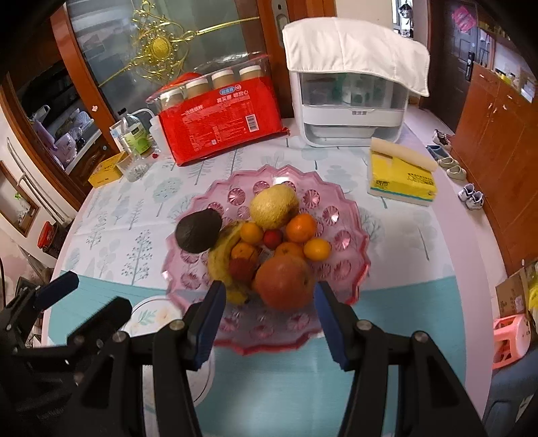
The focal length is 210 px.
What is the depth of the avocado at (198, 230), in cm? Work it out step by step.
True size ~ 5.4 cm
Edges: (193, 212), (205, 250)
Size in the image = sqrt((205 - 193)**2 + (250 - 212)**2) = 40 px
Depth = focal length * true size / size in the image = 210 * 5.4 / 40 = 28.4 cm
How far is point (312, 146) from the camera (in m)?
0.451
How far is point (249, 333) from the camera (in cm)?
20.9
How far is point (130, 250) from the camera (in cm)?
37.2
